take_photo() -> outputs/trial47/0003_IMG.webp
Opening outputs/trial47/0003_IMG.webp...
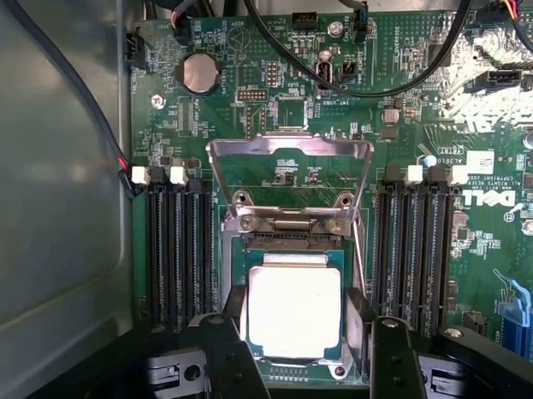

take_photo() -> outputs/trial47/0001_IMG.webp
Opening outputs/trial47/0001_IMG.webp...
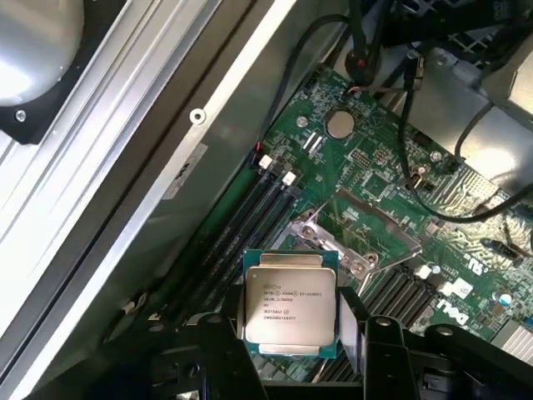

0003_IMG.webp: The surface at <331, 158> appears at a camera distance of 18 centimeters.
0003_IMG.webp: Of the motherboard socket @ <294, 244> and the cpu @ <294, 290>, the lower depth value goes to the cpu.
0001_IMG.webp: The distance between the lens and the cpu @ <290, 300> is 14 centimeters.
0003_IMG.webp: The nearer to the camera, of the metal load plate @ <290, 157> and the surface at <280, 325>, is the surface at <280, 325>.
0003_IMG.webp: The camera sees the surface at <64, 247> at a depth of 14 centimeters.
